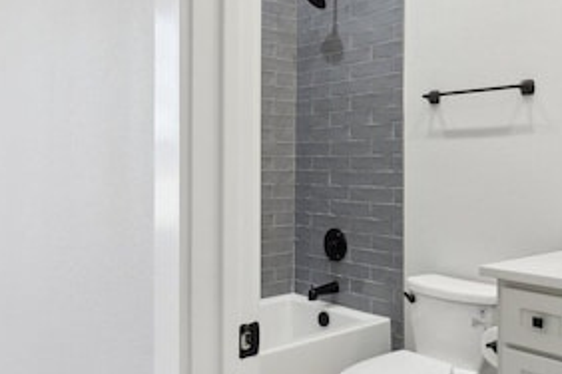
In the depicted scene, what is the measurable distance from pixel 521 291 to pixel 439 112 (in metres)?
1.03

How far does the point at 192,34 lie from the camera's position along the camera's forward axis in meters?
0.94

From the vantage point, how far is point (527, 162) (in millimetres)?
2245

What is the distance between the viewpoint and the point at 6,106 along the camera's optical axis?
5.89ft

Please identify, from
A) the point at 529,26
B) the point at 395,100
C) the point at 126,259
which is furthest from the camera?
the point at 395,100

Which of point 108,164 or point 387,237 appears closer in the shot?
point 108,164

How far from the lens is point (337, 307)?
3048 millimetres

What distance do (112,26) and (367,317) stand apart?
6.57 ft

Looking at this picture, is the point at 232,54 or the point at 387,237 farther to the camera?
the point at 387,237

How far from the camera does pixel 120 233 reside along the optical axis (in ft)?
3.87

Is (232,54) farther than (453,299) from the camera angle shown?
No

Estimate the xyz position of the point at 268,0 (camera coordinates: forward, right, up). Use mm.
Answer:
(3229, -57, 957)

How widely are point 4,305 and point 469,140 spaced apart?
170 centimetres

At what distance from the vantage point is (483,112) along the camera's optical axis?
7.87 ft

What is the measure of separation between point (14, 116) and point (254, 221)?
39.8 inches

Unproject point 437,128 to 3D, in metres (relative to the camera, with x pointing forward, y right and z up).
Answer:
(2.57, 0.66, 0.25)

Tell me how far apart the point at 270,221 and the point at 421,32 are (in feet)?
4.06

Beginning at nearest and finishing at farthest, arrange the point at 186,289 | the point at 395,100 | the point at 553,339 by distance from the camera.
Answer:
the point at 186,289
the point at 553,339
the point at 395,100

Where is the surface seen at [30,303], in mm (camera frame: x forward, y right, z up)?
(1653, -612, -286)

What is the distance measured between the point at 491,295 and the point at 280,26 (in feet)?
5.88

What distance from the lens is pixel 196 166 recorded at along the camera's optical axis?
950 millimetres

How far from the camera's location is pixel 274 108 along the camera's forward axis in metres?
3.27

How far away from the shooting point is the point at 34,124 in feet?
5.24
